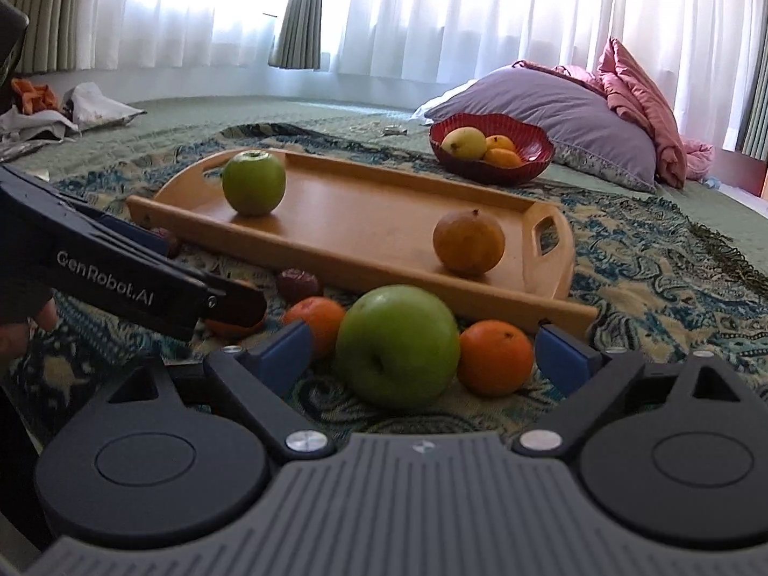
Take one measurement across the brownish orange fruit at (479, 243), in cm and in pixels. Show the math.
True span ~ 5.2 cm
Opposite edges: (434, 249), (505, 240)
Span in the image = sqrt((505 - 434)**2 + (249 - 240)**2) = 72 px
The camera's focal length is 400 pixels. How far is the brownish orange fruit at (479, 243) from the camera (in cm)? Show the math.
Distance = focal length * true span / span in the image = 400 * 5.2 / 72 = 28.9 cm
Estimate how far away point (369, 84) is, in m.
1.857
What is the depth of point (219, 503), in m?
0.039
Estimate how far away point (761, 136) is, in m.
1.270
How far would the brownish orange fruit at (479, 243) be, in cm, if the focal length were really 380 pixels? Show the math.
Distance = focal length * true span / span in the image = 380 * 5.2 / 72 = 27.4 cm
